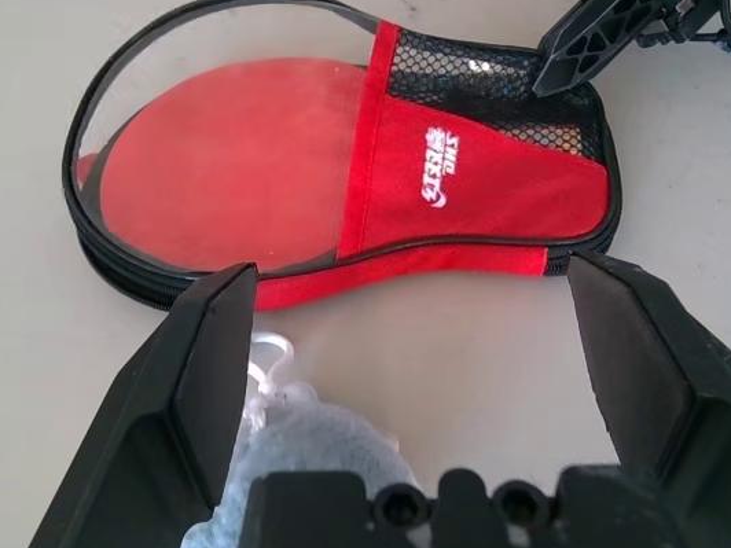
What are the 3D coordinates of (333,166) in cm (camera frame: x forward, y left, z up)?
(28.5, 1.7, 5.7)

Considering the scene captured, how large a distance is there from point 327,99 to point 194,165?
8.4 cm

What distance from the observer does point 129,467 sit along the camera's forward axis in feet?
0.240

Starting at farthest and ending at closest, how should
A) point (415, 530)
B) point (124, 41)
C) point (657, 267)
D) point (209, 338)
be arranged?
point (124, 41) → point (657, 267) → point (209, 338) → point (415, 530)

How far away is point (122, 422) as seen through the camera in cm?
7.4

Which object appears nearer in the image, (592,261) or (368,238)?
(592,261)

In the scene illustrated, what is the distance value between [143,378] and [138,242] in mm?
204

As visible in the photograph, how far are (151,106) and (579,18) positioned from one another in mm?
240

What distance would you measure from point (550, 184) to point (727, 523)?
202mm

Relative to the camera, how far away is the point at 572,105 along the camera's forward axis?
0.912 ft

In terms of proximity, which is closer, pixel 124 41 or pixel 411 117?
pixel 411 117

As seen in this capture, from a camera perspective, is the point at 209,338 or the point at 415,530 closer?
the point at 415,530

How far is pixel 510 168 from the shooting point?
0.852 feet

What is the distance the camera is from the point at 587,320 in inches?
4.39

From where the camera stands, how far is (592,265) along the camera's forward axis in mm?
110

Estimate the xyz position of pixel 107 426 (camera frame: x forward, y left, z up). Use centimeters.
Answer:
(7.4, 3.5, -2.1)

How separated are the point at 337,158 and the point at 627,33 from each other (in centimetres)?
15.6

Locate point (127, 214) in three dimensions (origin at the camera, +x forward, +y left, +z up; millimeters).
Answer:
(278, 122, 30)

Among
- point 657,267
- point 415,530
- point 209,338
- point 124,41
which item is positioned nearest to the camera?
point 415,530

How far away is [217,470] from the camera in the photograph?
0.302 feet

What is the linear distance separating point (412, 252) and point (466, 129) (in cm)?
7.1

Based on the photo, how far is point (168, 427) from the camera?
0.254 ft

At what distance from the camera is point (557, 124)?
27.2cm
